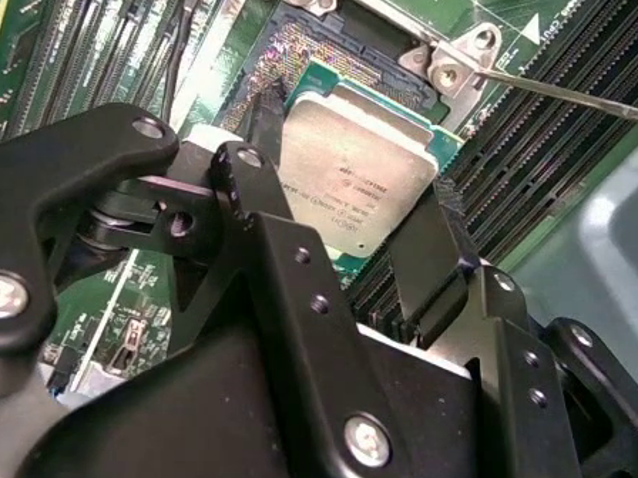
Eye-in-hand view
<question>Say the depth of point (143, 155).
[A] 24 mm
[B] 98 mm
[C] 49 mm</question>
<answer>B</answer>
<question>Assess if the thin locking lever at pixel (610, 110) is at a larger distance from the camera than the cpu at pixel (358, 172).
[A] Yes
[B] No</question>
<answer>B</answer>
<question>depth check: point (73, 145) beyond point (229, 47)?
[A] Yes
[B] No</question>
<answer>B</answer>
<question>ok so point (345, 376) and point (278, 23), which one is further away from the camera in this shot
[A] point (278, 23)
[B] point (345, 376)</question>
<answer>A</answer>
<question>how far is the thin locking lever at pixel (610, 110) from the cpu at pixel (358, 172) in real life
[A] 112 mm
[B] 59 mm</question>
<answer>B</answer>
